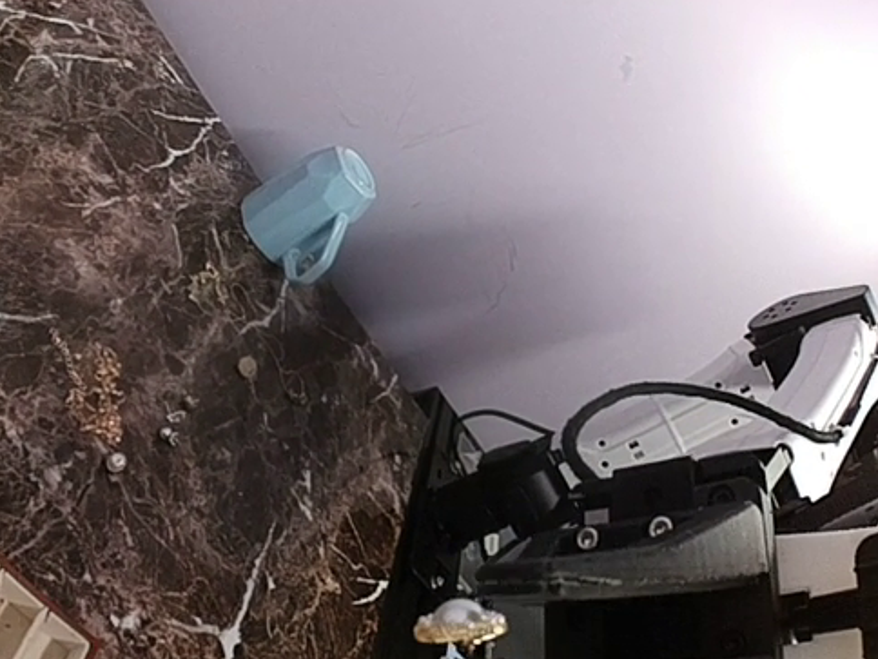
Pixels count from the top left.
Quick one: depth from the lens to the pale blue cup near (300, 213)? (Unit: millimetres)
530
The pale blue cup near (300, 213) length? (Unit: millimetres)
125
